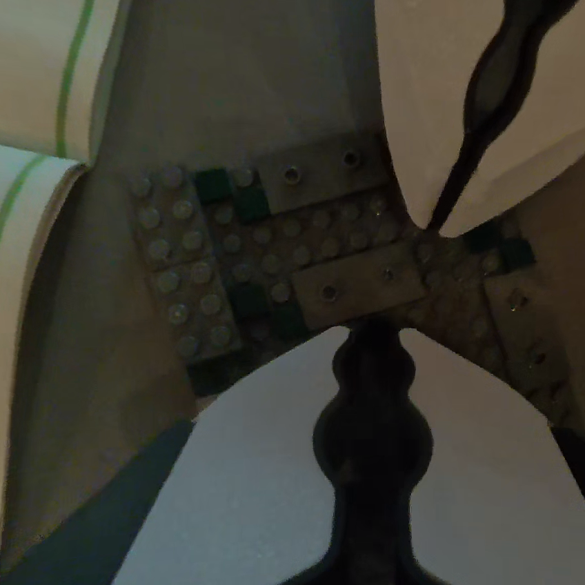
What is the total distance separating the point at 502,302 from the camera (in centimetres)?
14.4

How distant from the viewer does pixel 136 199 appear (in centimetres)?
15.0

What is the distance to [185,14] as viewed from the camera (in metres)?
0.172

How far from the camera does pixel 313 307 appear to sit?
0.147 m

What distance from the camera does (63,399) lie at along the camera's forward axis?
15.3cm

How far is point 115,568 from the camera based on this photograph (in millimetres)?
70

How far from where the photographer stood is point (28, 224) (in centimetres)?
14.4

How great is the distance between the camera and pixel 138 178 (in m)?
0.149

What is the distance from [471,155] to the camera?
0.113m
